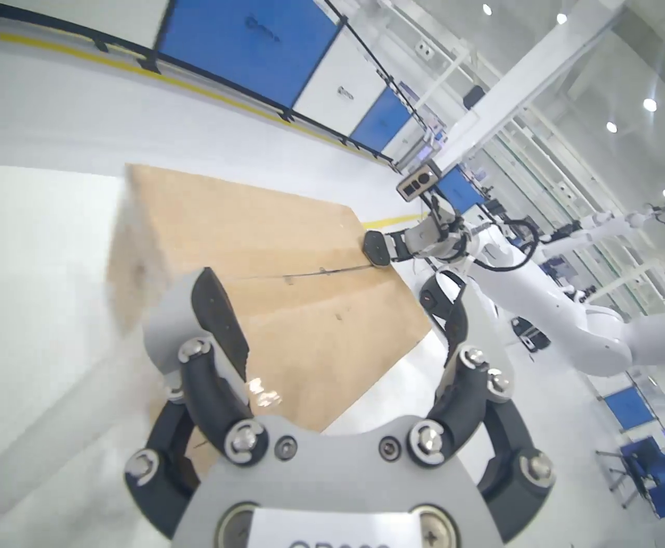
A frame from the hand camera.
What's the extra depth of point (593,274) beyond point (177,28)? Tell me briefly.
Roughly 2.78 m.
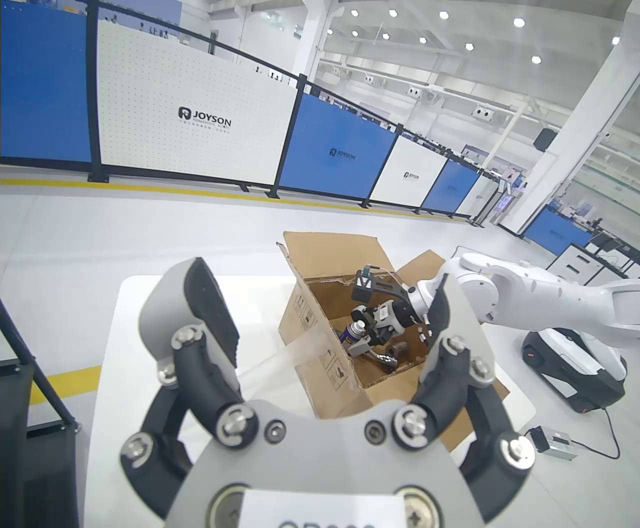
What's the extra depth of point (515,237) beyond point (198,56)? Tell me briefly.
Roughly 3.99 m.
